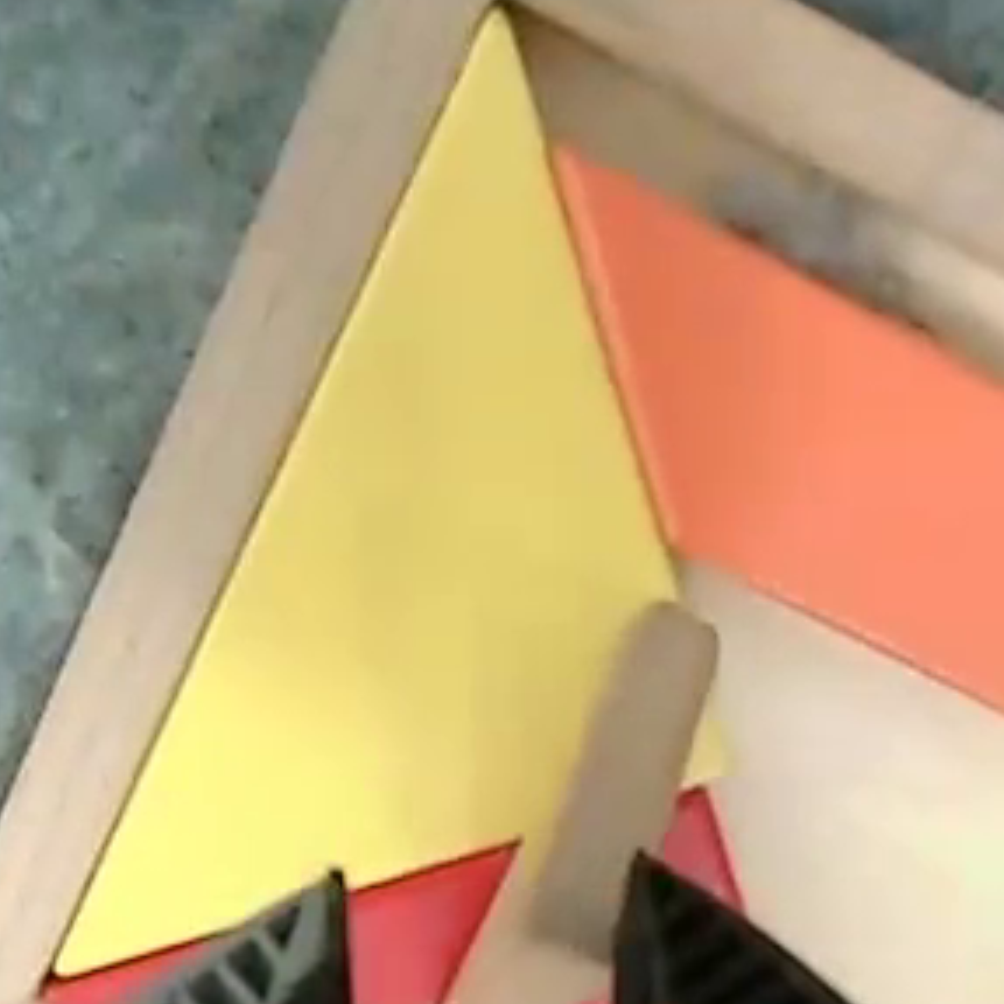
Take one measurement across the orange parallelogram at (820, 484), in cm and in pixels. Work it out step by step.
Physical size ≈ 2.3 cm
Endpoints: (764, 592), (904, 326)
Apparent size = √((904 - 764)² + (592 - 326)²) = 301 px
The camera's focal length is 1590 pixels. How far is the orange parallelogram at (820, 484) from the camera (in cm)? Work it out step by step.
Depth = focal length · physical size / apparent size = 1590 · 2.3 / 301 = 12.1 cm
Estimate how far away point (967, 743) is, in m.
0.140
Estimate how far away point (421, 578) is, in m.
0.128
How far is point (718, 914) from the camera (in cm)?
11.3
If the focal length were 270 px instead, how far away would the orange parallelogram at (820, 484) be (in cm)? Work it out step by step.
Depth = focal length · physical size / apparent size = 270 · 2.3 / 301 = 2.1 cm
